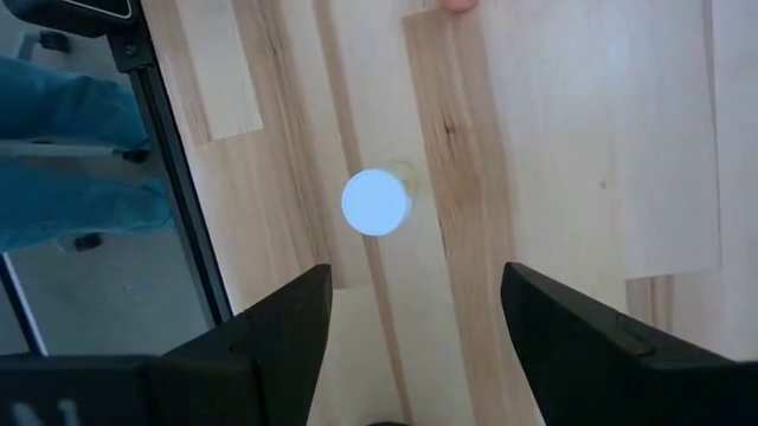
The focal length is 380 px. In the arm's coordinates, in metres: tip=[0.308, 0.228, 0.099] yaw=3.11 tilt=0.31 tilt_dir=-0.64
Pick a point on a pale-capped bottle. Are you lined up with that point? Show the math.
Pale-capped bottle: pixel (378, 202)
Where the gripper would land: (450, 215)
Gap right in the image: about -0.023 m
Gap up in the image: about 0.015 m
Image right, in the arm's axes = (cos(yaw), sin(yaw)) = (cos(3.11), sin(3.11)) = (-1.000, 0.032)
Image up, in the arm's axes = (-sin(yaw), cos(yaw)) = (-0.032, -1.000)
Move = gap right * image right + gap up * image up = -0.023 * (-1.000, 0.032) + 0.015 * (-0.032, -1.000) = (0.023, -0.016) m
Target = tip + move = (0.308, 0.228) + (0.023, -0.016) = (0.331, 0.212) m
Distance to move = sqrt(0.023^2 + (-0.016)^2) = 0.028 m
Lined up (within 0.02 m)? 0.028 >= 0.02, so no
